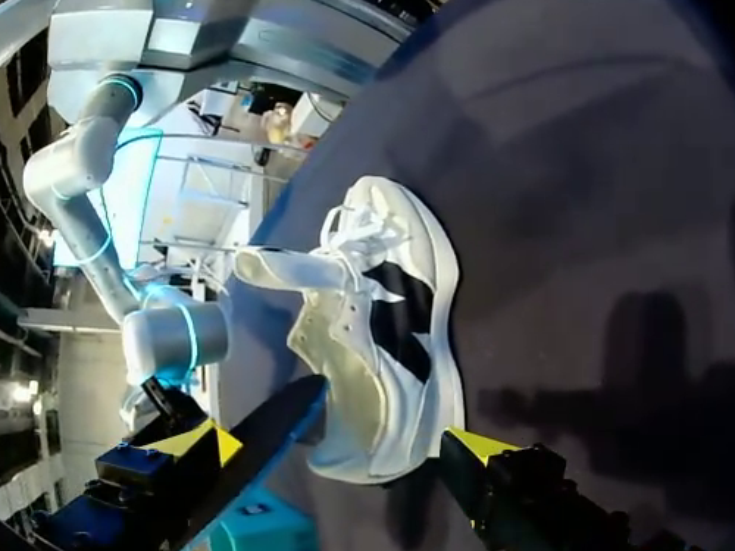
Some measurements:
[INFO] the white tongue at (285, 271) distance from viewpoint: 19.8 centimetres
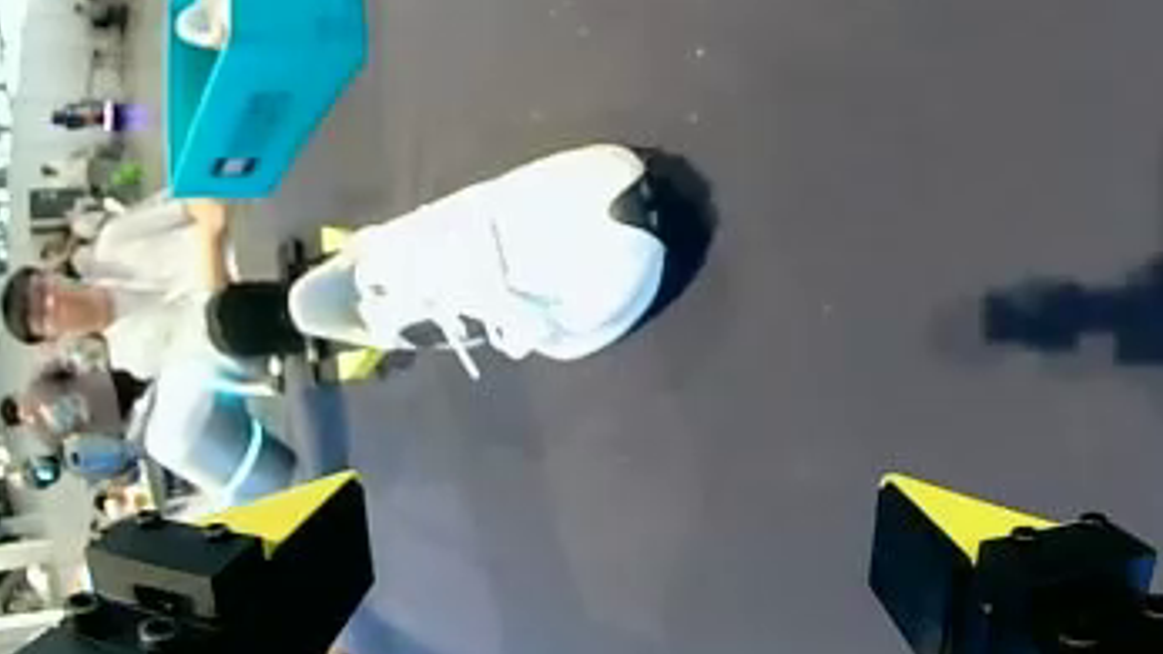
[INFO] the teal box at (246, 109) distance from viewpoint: 63.0 centimetres
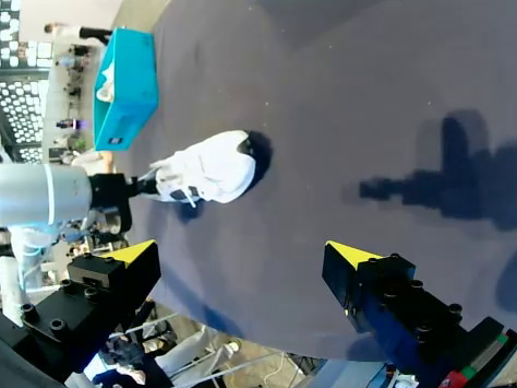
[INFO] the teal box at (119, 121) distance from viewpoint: 63.0 centimetres
